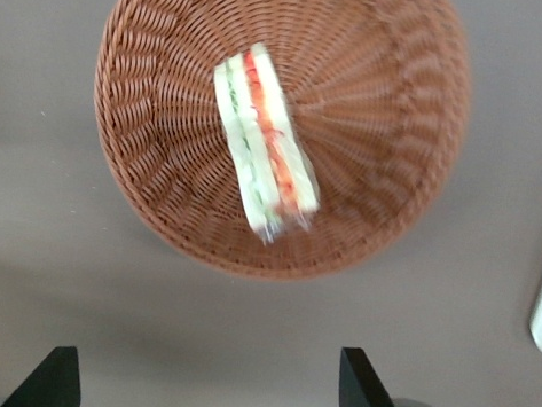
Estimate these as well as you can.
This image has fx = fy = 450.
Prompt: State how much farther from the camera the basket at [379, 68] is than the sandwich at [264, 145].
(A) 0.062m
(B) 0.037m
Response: (A) 0.062m

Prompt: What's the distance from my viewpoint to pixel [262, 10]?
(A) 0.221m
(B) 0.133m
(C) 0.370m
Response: (C) 0.370m

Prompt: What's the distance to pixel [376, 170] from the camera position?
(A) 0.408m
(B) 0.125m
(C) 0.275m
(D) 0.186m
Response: (A) 0.408m

